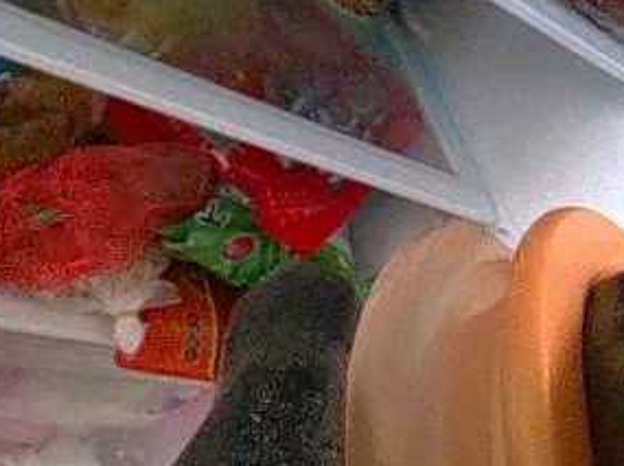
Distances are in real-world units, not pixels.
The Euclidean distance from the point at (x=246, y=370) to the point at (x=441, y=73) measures 660 millimeters.
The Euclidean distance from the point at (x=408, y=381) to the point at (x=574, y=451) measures 18 millimeters.
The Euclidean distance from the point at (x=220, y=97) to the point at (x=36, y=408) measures 327 millimeters.
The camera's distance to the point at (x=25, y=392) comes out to 680 millimeters.
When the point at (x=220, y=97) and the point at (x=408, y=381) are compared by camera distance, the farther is the point at (x=220, y=97).
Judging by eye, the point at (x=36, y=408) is 700 millimeters from the camera.
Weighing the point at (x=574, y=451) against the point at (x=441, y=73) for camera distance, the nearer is the point at (x=574, y=451).
